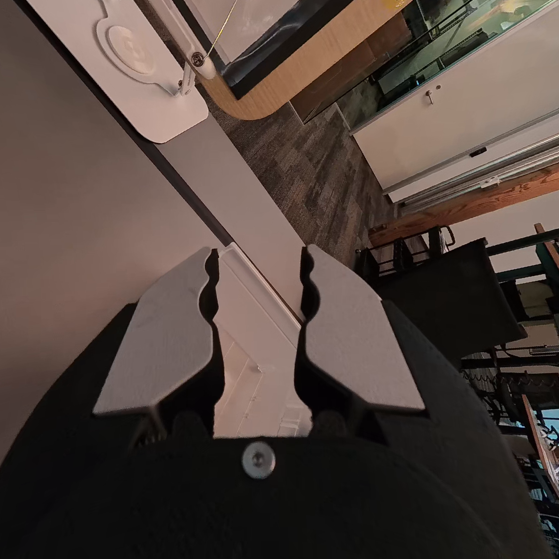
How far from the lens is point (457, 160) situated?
3.41 m

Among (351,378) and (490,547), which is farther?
(351,378)

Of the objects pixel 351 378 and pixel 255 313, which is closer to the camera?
pixel 351 378

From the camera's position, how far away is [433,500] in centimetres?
4.9

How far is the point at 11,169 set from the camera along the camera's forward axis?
228 mm

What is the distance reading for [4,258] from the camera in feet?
0.70

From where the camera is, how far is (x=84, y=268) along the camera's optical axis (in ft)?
0.84

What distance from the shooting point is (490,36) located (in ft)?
10.79

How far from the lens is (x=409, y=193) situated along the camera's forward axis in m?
3.88

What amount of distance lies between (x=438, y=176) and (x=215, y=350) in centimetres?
428.7

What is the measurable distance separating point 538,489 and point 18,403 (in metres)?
5.50

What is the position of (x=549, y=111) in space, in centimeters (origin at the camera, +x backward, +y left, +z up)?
(-298.2, -276.7, 175.3)

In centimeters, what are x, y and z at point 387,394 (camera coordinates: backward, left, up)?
(-6.8, -2.4, -2.6)

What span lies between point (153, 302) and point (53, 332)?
8.23 inches

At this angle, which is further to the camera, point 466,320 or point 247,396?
point 466,320

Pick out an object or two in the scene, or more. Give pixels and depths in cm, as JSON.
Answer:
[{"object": "grey tabletop", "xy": [38, 221], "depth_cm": 23.6}]

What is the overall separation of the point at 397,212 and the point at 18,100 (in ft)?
15.18

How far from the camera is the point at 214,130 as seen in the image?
1.482 feet
